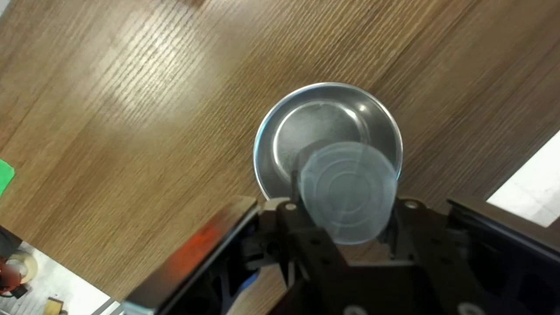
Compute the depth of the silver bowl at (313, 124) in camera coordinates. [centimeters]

29.3 centimeters

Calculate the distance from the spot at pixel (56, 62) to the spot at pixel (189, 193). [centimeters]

16.1 centimeters

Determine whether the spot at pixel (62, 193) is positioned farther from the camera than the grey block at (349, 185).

Yes

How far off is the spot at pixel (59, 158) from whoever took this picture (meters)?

0.299 meters

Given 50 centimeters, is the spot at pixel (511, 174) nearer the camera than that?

Yes

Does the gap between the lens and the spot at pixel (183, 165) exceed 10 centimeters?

Yes

